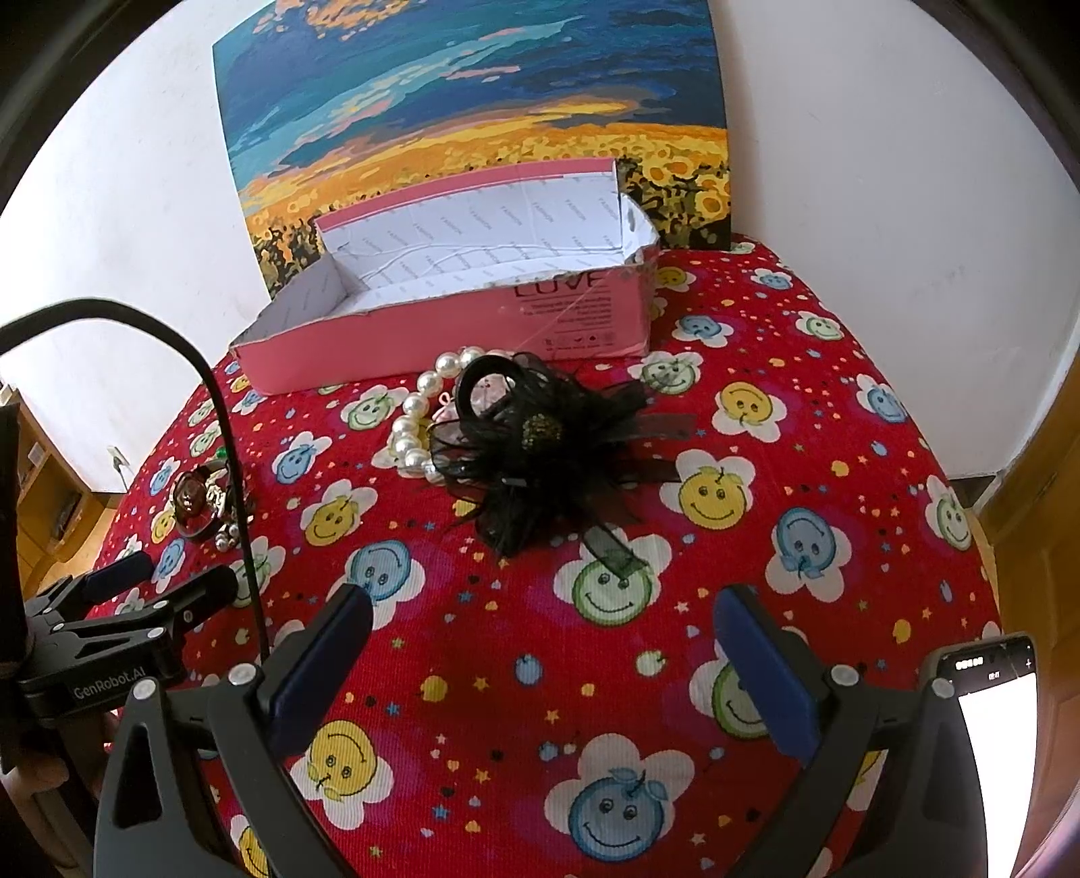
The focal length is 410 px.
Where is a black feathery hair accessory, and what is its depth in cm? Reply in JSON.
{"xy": [545, 461], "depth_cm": 13.2}
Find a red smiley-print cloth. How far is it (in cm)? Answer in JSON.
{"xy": [530, 714], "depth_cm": 10.8}
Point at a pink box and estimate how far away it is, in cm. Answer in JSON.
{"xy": [538, 257], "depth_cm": 33.0}
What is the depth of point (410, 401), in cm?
20.0
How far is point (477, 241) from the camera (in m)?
0.324
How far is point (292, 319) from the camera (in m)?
0.294
